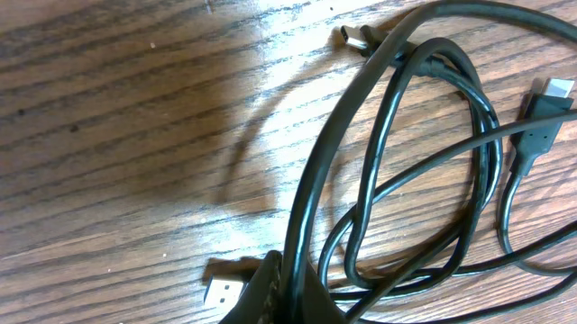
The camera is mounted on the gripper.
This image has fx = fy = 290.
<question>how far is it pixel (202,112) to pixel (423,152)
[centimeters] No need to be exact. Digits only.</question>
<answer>9</answer>
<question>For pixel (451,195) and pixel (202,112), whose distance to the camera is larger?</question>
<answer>pixel (451,195)</answer>
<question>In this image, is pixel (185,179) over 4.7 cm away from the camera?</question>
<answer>Yes.</answer>
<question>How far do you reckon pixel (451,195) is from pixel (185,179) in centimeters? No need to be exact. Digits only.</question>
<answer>11</answer>
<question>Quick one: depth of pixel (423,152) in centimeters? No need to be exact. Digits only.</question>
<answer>12</answer>
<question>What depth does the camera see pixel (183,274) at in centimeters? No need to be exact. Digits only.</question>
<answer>11</answer>
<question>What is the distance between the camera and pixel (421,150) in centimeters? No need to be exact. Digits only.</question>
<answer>12</answer>
